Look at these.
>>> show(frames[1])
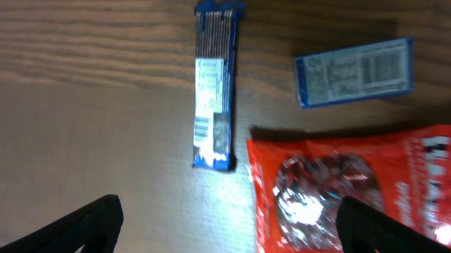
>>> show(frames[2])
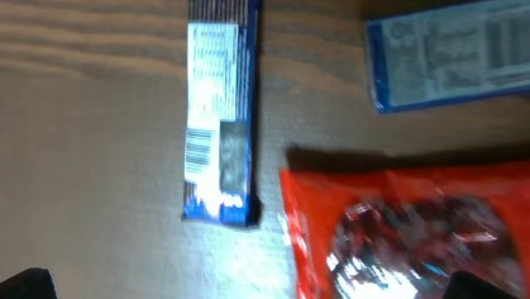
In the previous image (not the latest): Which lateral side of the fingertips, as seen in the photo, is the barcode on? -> Right.
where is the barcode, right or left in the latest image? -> Right.
